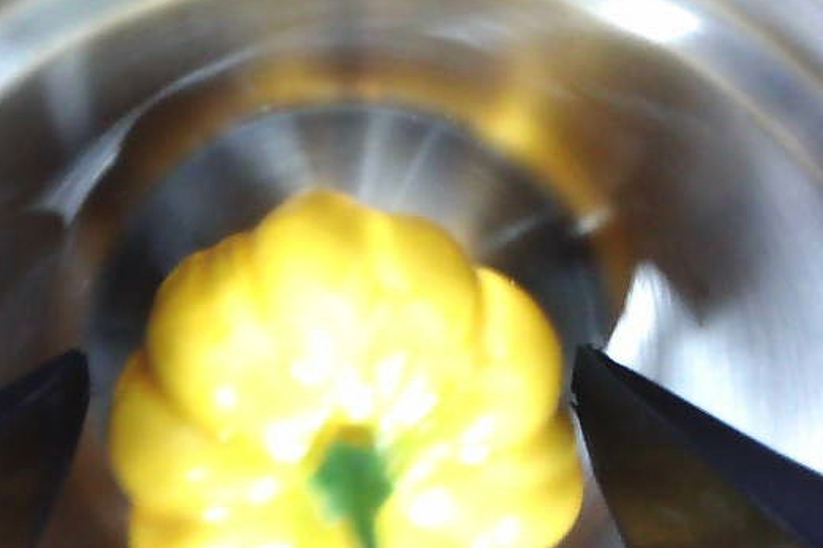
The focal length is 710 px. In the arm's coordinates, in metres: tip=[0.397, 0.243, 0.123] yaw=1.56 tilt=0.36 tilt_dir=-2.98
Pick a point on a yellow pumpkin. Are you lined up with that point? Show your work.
Yellow pumpkin: at (349, 378)
Going straight down, the gripper lands at: (335, 372)
Gap right in the image ≈ 0.003 m
Gap up in the image ≈ 0.006 m
Image right, in the arm's axes = (cos(yaw), sin(yaw)) = (cos(1.56), sin(1.56)) = (0.011, 1.000)
Image up, in the arm's axes = (-sin(yaw), cos(yaw)) = (-1.000, 0.011)
Move = gap right × image right + gap up × image up = 0.003 × (0.011, 1.000) + 0.006 × (-1.000, 0.011) = (-0.006, 0.003) m
Target = tip + move = (0.397, 0.243) + (-0.006, 0.003) = (0.391, 0.246) m
Distance to move = √((-0.006)² + 0.003²) = 0.007 m
Lined up (within 0.02 m)? 0.007 < 0.02, so yes
